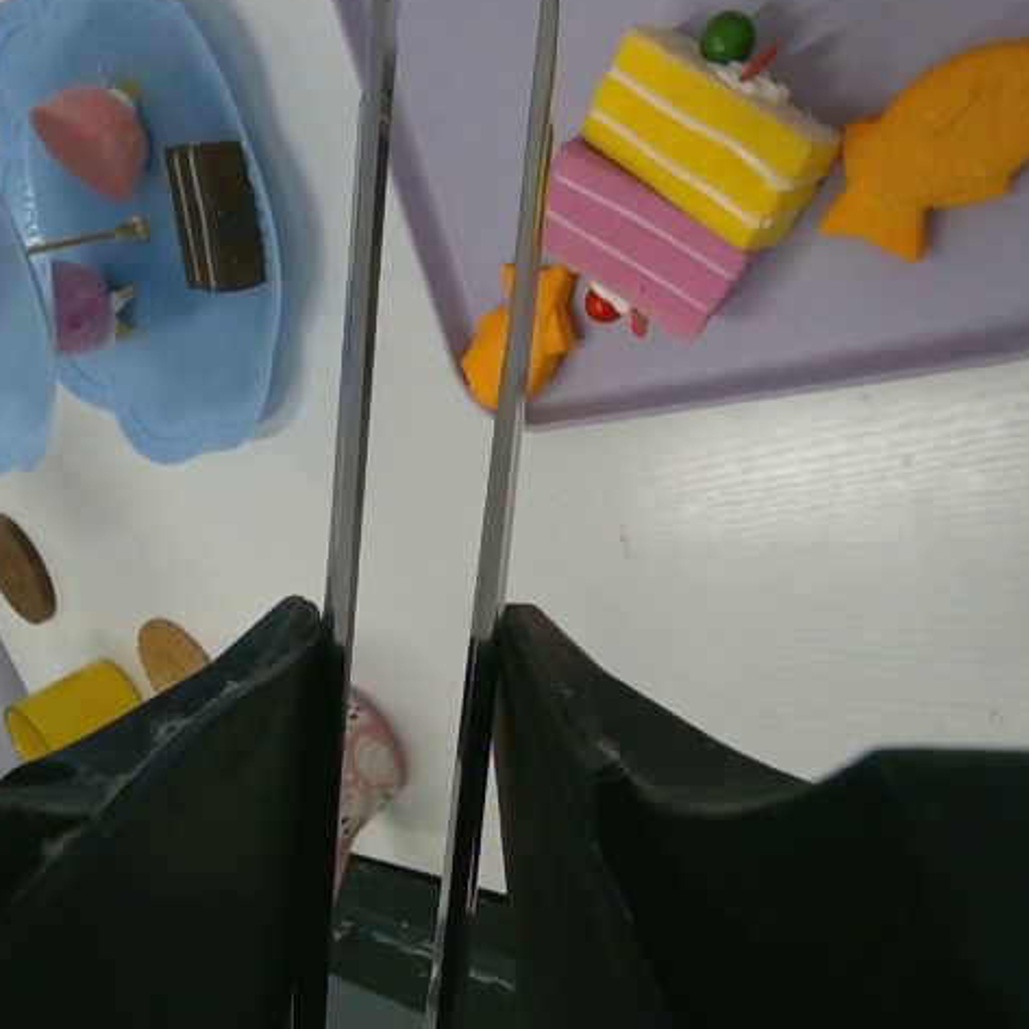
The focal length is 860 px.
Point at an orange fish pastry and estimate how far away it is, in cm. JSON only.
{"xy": [947, 146], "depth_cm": 20.8}
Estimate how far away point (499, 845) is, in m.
0.478
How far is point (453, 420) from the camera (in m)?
0.374
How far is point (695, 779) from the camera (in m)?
0.068
